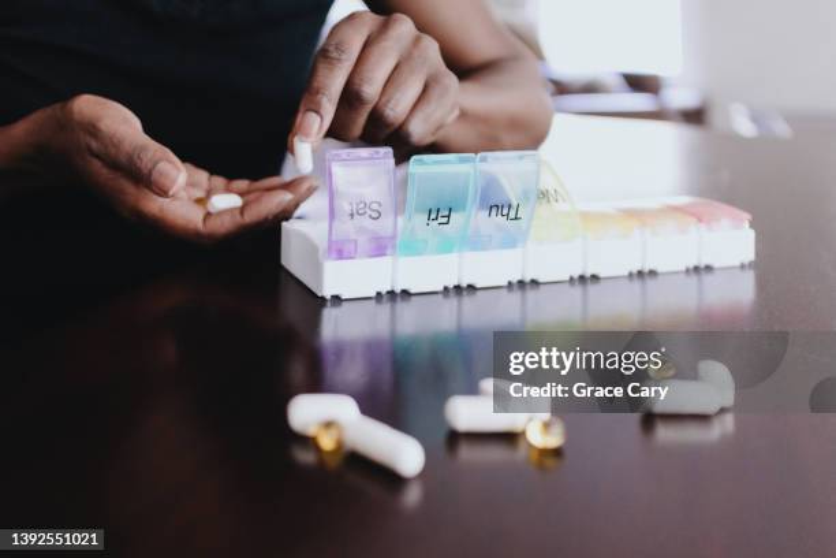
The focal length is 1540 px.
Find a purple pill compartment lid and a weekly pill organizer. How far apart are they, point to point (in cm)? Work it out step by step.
Purple pill compartment lid: pixel (361, 203), depth ≈ 65.1 cm
Weekly pill organizer: pixel (491, 230), depth ≈ 66.4 cm
Difference in the image plane ≈ 5.7 cm
Depth difference = 66.4 − 65.1 = 1.3 cm
Straight-line distance = √(difference in the image plane² + depth difference²) = √(5.7² + 1.3²) = 5.8 cm
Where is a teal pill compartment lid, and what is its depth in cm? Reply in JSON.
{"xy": [437, 204], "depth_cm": 65.6}
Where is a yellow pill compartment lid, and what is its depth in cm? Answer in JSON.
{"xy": [553, 211], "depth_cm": 68.3}
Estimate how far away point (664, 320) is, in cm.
62.4
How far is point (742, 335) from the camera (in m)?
0.606
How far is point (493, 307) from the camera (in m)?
0.640
